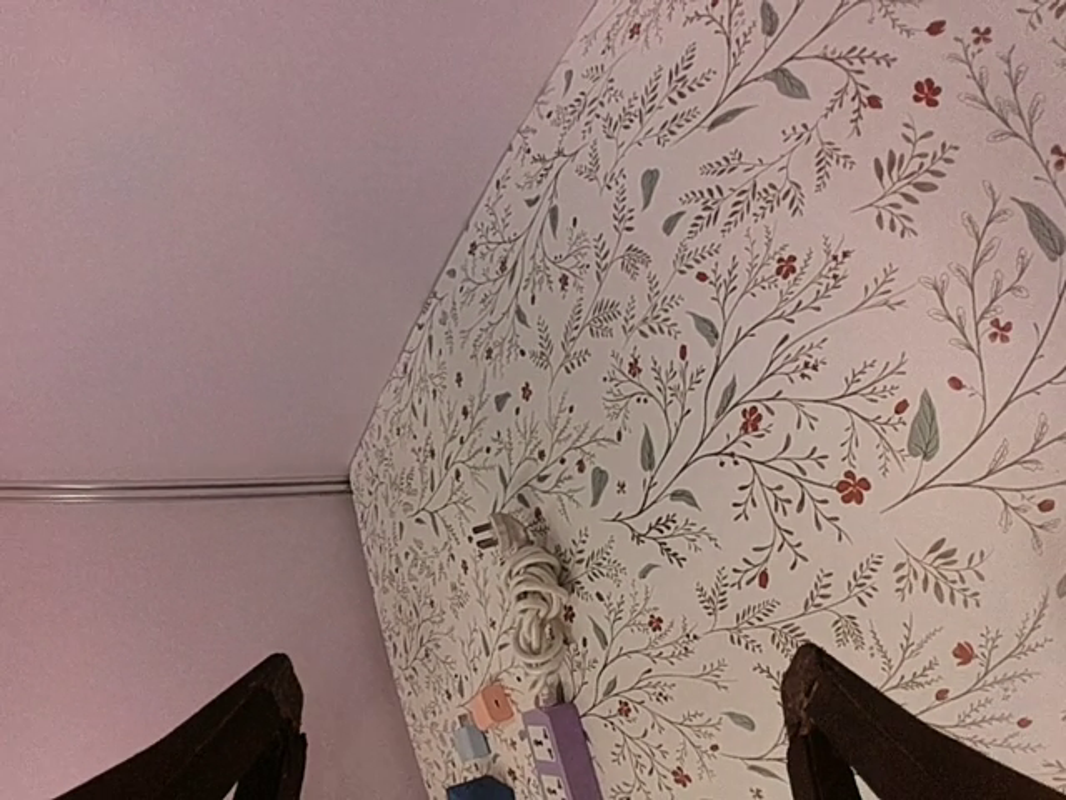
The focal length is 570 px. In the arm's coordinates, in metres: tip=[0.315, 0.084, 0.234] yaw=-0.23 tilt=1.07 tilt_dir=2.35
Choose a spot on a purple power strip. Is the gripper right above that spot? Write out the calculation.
Purple power strip: at (557, 734)
Where the gripper would land: (947, 515)
Gap right in the image ≈ -0.288 m
Gap up in the image ≈ -0.214 m
Image right, in the arm's axes = (cos(yaw), sin(yaw)) = (cos(-0.23), sin(-0.23)) = (0.974, -0.228)
Image up, in the arm's axes = (-sin(yaw), cos(yaw)) = (0.228, 0.974)
Move = gap right × image right + gap up × image up = -0.288 × (0.974, -0.228) + (-0.214) × (0.228, 0.974) = (-0.329, -0.143) m
Goal = tip + move = (0.315, 0.084) + (-0.329, -0.143) = (-0.014, -0.059) m
Length of the move = √((-0.329)² + (-0.143)²) = 0.359 m
Lined up (within 0.02 m)? 0.359 ≥ 0.02, so no
